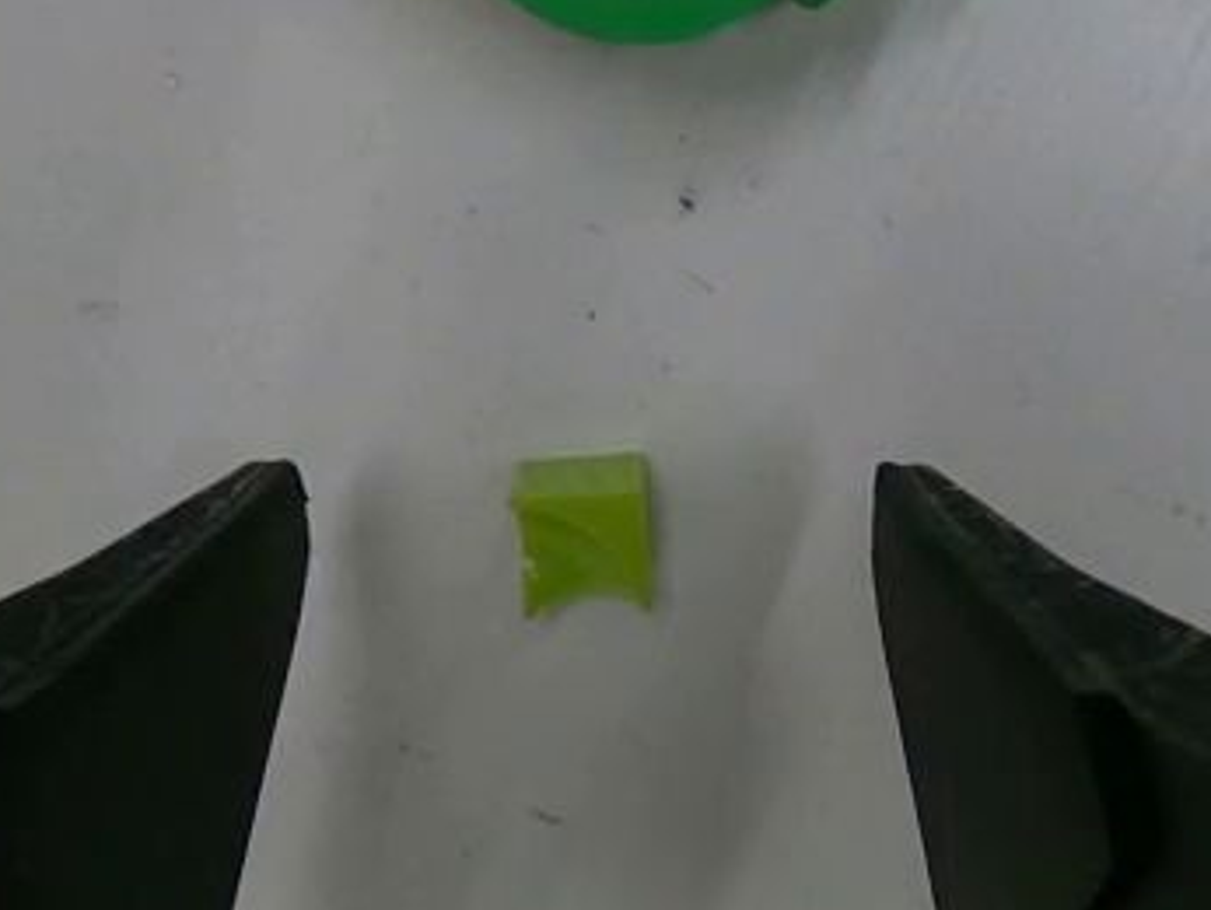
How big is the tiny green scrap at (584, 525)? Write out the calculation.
True size: about 1.7 cm
Endpoints: (578, 455), (591, 598)
Size in the image = sqrt((591 - 578)^2 + (598 - 455)^2) = 144 px
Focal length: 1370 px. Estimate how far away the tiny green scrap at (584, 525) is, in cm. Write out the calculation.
Distance from the camera = focal length * true size / size in the image = 1370 * 1.7 / 144 = 16.2 cm
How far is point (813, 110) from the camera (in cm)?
15.8
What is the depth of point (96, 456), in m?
0.17
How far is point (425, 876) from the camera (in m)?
0.19
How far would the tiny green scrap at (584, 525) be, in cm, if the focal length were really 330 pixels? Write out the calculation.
Distance from the camera = focal length * true size / size in the image = 330 * 1.7 / 144 = 3.9 cm
